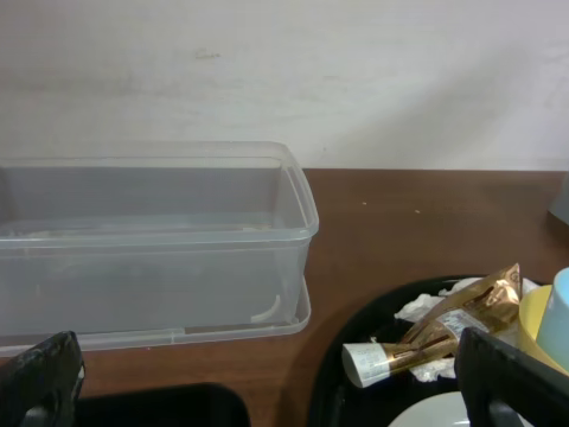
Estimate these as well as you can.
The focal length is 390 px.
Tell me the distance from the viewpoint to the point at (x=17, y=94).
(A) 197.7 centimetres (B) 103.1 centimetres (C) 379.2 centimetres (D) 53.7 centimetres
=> D
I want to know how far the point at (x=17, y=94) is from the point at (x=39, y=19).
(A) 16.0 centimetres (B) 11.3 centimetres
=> B
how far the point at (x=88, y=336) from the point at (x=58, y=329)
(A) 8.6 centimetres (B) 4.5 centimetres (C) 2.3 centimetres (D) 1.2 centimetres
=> C
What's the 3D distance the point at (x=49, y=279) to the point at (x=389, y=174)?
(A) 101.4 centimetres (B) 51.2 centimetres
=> B
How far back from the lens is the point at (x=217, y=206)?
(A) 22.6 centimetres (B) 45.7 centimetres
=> B
